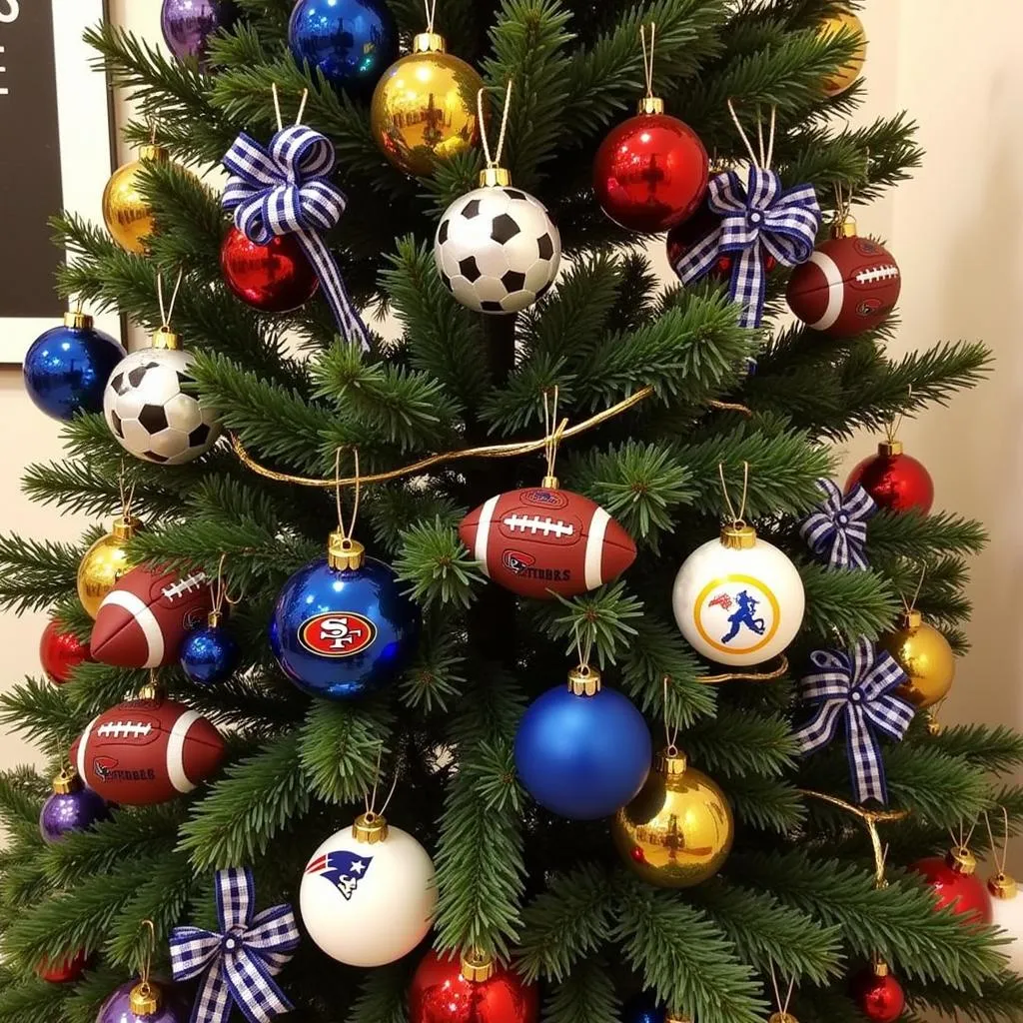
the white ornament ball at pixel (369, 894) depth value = 799 mm
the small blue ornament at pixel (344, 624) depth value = 782 mm
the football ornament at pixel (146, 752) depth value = 856 mm
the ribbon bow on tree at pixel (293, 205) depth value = 813 mm
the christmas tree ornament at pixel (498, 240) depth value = 778 mm
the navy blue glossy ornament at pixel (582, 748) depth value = 768 mm
